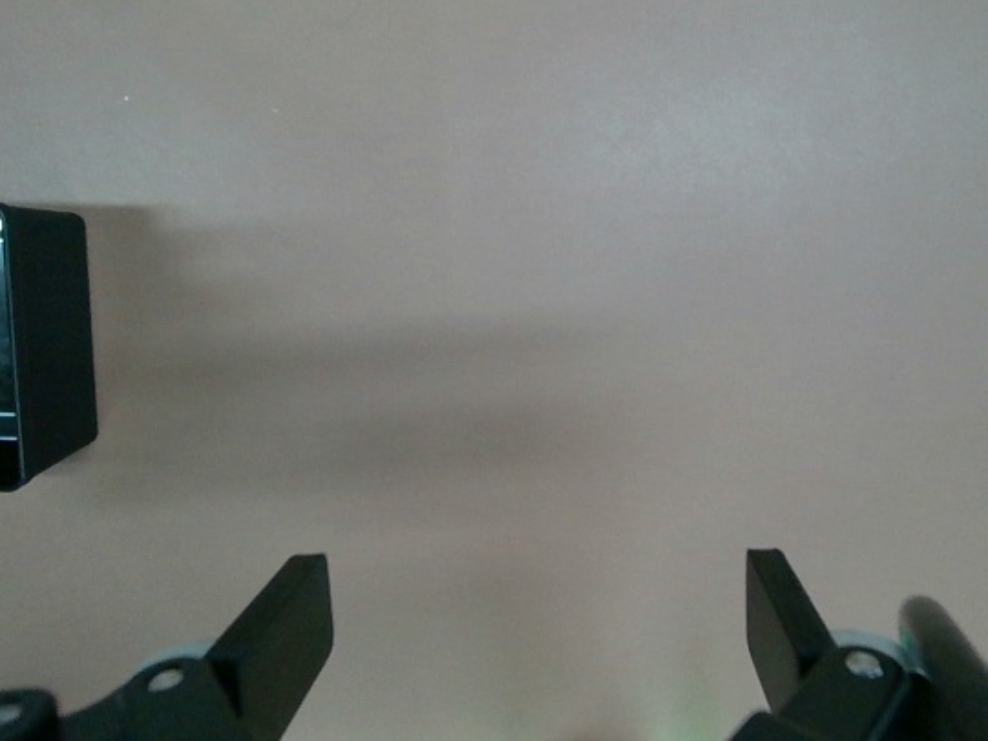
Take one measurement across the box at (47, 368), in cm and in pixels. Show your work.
Actual size: about 22.0 cm
Opposite edges: (47, 210), (47, 468)
Size in pixels = 468 - 210 = 258 px
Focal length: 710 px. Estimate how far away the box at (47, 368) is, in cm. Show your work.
Distance = focal length * actual size / size in pixels = 710 * 22.0 / 258 = 60.5 cm
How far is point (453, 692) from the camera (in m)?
0.698
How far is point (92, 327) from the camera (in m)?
0.659
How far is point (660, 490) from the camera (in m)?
0.667
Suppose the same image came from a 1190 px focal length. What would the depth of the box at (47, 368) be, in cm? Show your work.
Distance = focal length * actual size / size in pixels = 1190 * 22.0 / 258 = 101.5 cm
